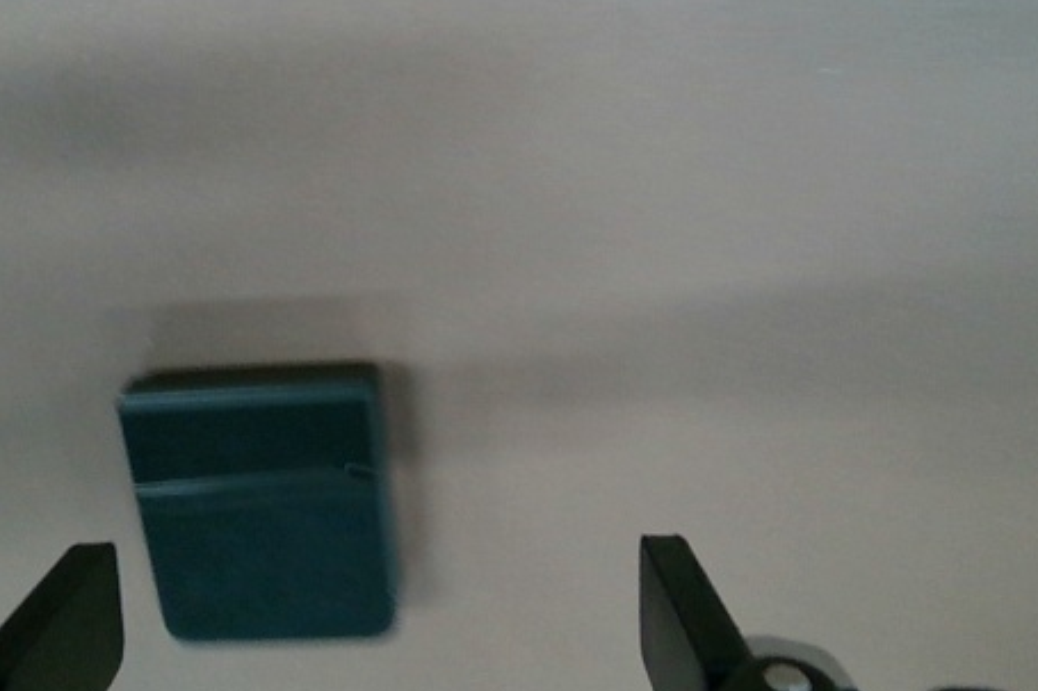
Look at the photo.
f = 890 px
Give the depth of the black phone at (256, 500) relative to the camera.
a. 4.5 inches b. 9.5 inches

b

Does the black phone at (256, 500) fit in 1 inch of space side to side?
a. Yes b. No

b

